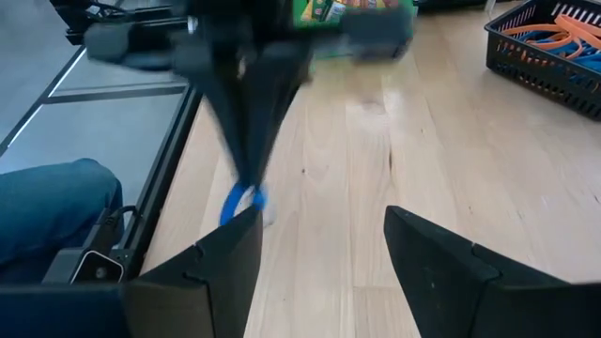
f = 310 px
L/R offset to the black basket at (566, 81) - 25.1 cm to the right
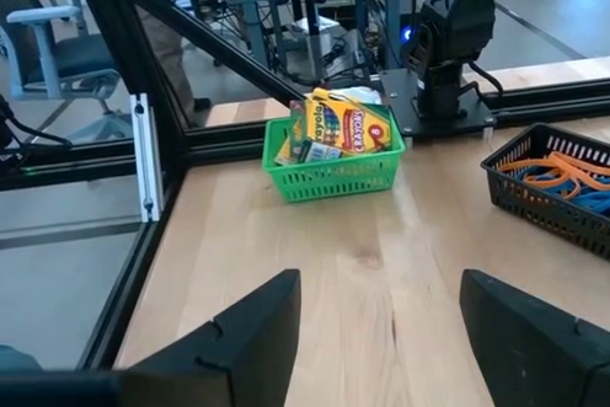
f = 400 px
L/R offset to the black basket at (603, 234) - 20.6 cm to the right
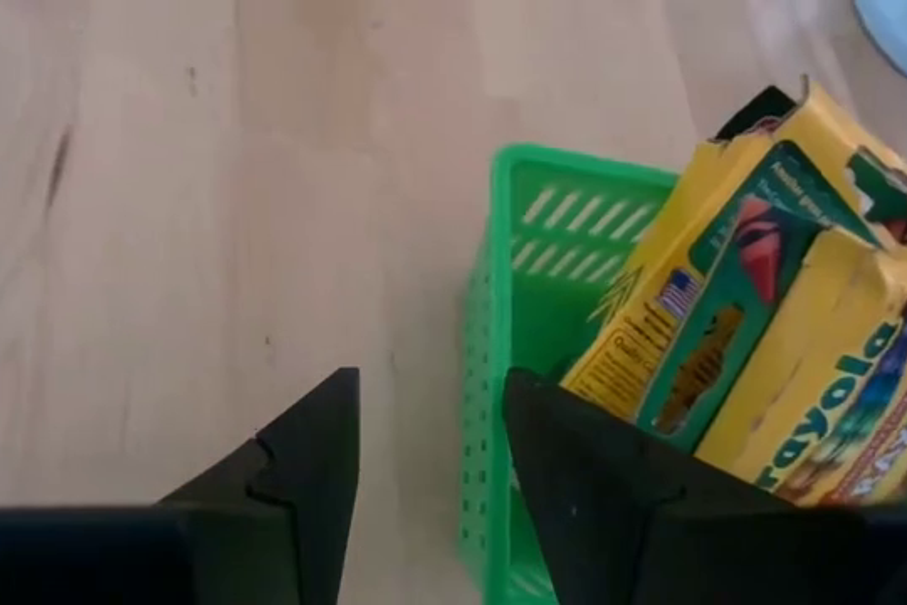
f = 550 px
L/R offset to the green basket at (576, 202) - 3.8 cm to the right
